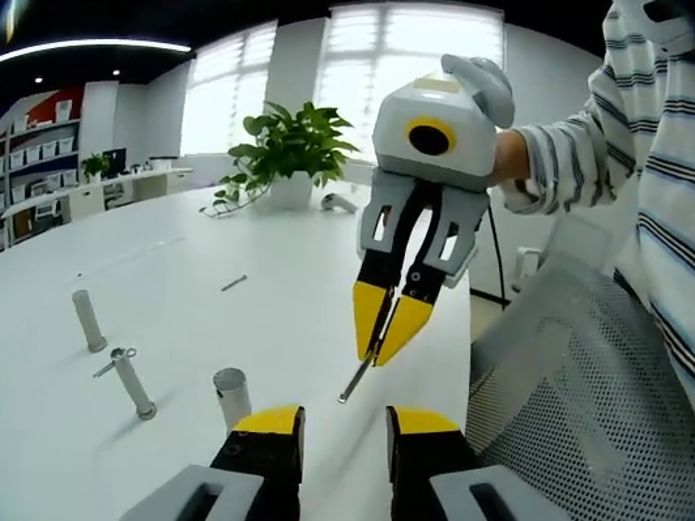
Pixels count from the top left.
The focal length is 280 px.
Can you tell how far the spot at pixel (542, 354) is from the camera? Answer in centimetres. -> 20.4 centimeters
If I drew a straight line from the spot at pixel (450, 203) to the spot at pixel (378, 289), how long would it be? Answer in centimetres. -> 7.4 centimeters
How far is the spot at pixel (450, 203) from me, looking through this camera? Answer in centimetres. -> 17.0 centimeters
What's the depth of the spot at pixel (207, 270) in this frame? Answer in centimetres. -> 39.9 centimeters
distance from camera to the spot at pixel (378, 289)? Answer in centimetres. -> 16.4 centimeters
